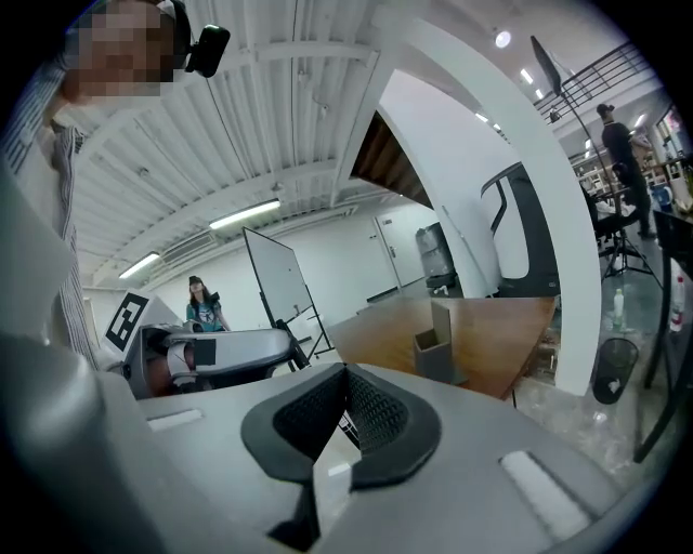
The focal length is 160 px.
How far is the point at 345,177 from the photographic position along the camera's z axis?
2466 mm

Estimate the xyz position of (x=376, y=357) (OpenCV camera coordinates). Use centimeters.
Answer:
(9.4, 25.8, 49.7)

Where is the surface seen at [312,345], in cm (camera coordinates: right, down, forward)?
(-64.6, 125.7, 288.4)

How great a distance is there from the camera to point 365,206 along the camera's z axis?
4020mm

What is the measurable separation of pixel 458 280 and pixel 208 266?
4.63m

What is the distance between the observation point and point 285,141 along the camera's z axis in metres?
1.59

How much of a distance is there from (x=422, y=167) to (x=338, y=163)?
1387 millimetres

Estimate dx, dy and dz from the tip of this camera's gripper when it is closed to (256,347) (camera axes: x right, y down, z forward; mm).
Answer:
(-66, 3, 9)

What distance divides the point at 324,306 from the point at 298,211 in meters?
2.17

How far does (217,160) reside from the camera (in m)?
1.38

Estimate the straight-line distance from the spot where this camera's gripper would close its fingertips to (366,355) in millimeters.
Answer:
490

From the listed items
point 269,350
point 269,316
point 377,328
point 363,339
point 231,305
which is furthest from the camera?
point 231,305

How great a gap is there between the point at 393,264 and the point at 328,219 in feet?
6.34

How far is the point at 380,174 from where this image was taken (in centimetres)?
256.3

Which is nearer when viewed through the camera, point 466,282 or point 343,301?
point 466,282

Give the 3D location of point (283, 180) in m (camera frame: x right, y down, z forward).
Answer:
(-0.915, -1.406, 2.053)

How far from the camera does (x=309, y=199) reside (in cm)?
308.1

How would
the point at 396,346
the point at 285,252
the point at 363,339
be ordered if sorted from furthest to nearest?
the point at 285,252, the point at 363,339, the point at 396,346

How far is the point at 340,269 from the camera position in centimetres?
368.7

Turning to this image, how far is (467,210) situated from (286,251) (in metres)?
2.06

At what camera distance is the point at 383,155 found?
209.9 centimetres

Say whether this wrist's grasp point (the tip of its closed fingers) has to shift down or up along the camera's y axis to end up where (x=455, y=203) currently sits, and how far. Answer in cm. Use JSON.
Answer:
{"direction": "up", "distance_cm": 70.2}

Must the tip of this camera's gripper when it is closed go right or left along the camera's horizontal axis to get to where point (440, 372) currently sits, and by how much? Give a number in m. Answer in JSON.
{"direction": "right", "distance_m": 0.187}

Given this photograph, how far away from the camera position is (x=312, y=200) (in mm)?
3150

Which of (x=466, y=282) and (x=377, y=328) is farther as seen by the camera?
(x=466, y=282)

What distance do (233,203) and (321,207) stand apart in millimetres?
1838

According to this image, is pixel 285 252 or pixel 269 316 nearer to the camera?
pixel 269 316
